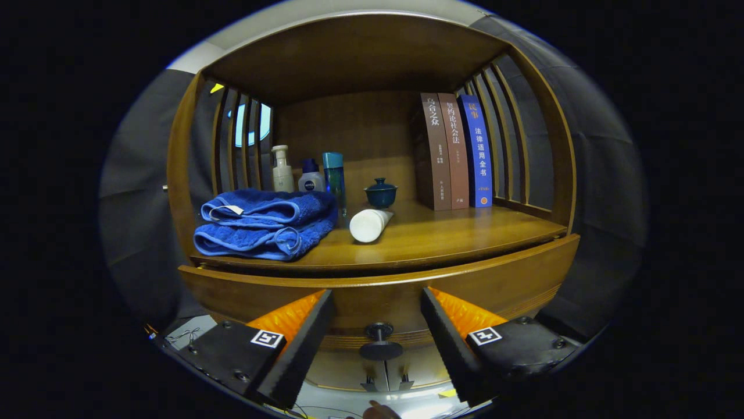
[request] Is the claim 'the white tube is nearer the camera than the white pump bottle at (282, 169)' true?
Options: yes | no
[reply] yes
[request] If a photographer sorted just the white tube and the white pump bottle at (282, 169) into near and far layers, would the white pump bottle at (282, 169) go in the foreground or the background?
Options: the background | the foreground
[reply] the background
